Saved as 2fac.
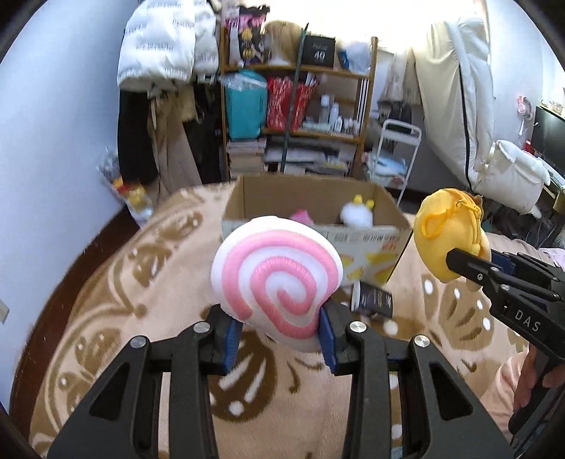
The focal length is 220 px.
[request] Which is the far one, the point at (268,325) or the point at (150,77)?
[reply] The point at (150,77)
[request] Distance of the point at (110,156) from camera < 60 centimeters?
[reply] No
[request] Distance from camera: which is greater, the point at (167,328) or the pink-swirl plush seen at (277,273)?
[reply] The point at (167,328)
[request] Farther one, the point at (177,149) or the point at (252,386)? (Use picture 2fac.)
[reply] The point at (177,149)
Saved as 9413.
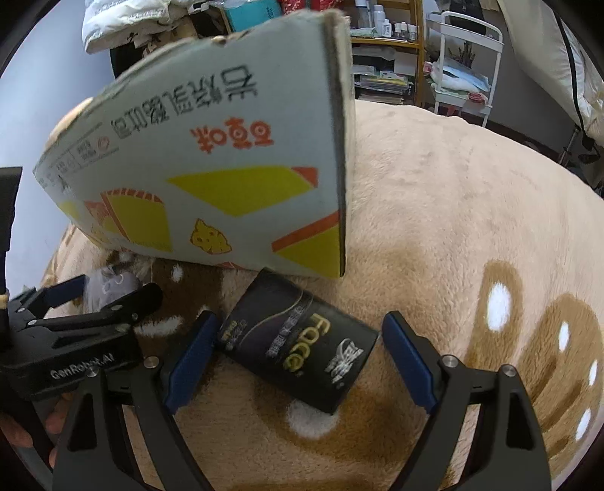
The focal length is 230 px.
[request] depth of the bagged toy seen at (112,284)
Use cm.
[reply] 12.9 centimeters
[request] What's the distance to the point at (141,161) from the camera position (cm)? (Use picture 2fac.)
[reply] 81.0 centimeters
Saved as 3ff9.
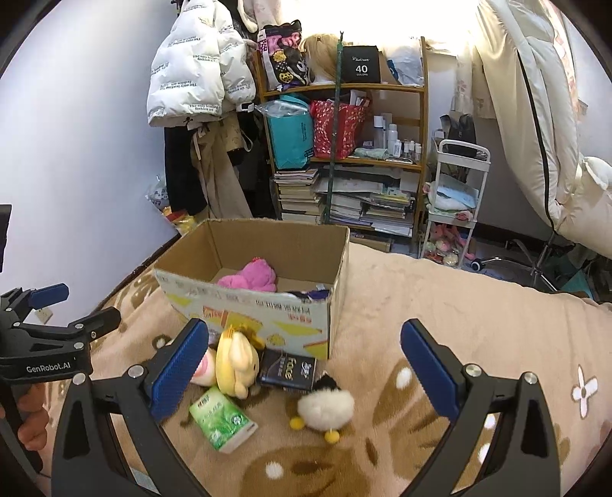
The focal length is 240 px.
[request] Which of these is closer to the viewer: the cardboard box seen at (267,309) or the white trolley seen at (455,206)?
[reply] The cardboard box
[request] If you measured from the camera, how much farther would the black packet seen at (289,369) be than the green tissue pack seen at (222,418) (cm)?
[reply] 5.1 centimeters
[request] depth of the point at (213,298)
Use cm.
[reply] 25.3 centimeters
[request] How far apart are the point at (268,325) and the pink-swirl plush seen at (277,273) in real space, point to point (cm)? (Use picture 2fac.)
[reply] 2.3 centimeters
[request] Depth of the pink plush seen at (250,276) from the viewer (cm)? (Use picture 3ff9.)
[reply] 35.0 centimeters
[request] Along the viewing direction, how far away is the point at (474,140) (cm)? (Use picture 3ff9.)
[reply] 54.9 centimeters
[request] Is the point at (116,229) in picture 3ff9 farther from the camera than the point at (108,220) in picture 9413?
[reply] Yes
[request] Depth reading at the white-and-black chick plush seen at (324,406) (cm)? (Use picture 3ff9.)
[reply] 20.2 centimeters
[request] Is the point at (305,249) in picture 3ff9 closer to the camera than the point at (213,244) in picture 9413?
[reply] No
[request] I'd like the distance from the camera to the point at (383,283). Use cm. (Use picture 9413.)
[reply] 12.0 centimeters
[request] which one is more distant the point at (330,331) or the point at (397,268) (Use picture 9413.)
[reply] The point at (397,268)
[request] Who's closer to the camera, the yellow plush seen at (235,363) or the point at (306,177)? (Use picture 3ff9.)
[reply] The yellow plush seen at (235,363)
